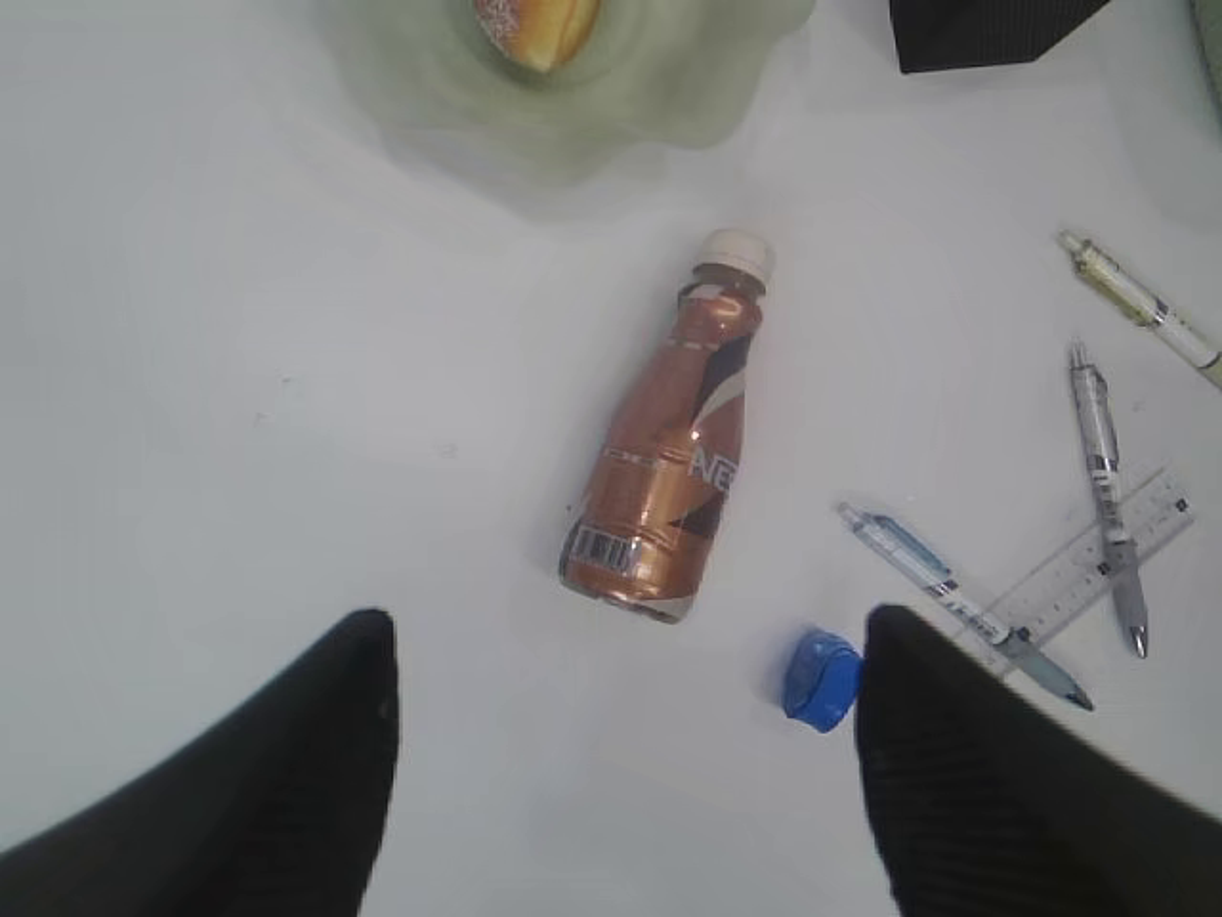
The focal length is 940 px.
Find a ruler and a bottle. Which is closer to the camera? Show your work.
Ruler: pixel (1066, 583), depth ≈ 43.6 cm
Bottle: pixel (638, 543), depth ≈ 36.1 cm
Compare the depths: 36.1 < 43.6
Answer: bottle
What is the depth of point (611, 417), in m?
0.42
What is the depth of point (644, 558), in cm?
36.0
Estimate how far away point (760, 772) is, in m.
0.42
